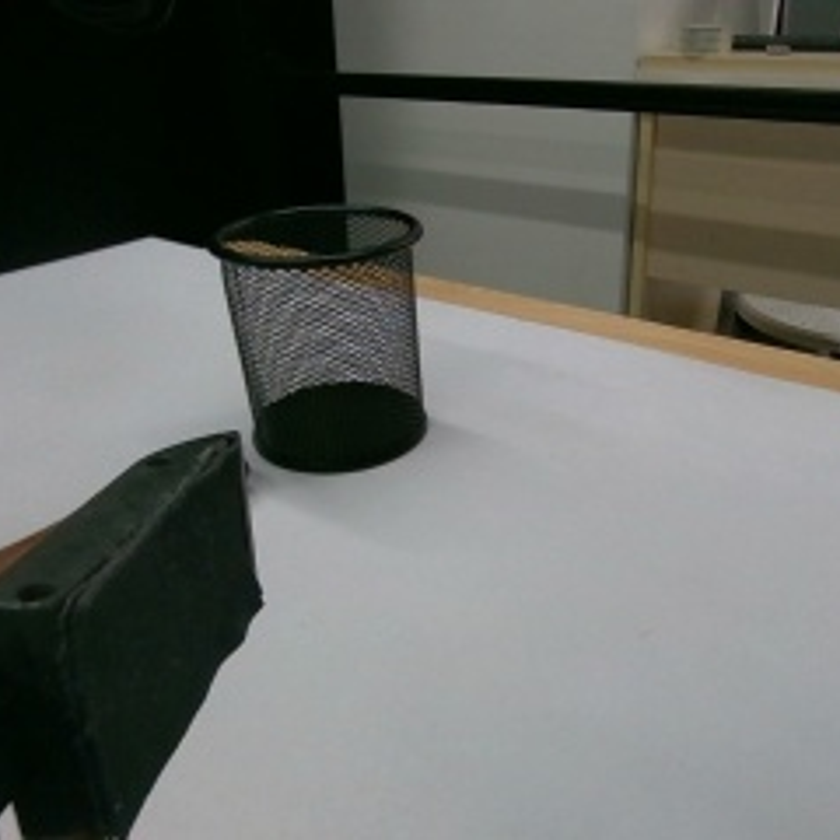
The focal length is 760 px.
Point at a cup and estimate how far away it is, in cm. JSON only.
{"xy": [320, 260], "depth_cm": 28.9}
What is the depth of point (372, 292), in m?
0.310
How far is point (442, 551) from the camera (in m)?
0.287
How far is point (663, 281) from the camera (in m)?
1.708
